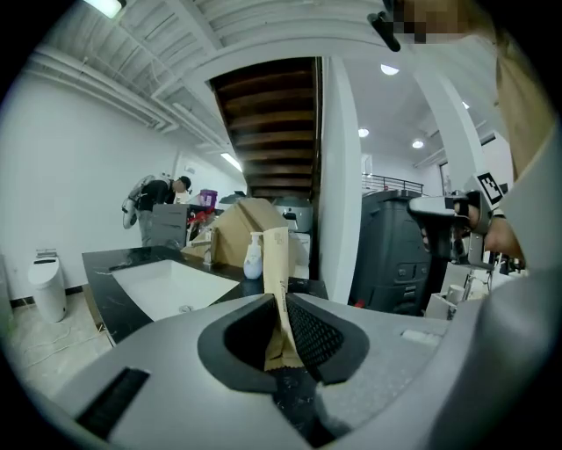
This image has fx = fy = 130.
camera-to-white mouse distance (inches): not visible
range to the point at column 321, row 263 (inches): 55.2
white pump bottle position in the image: column 254, row 257
